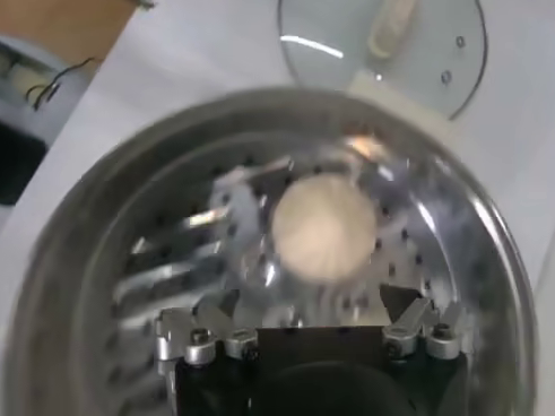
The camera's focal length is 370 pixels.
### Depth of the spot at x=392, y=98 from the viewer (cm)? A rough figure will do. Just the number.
47

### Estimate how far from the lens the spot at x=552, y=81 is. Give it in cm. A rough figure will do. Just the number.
51

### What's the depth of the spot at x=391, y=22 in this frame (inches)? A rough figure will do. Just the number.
18

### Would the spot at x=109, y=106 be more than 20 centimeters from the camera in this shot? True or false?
True

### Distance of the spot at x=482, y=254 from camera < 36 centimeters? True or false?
True

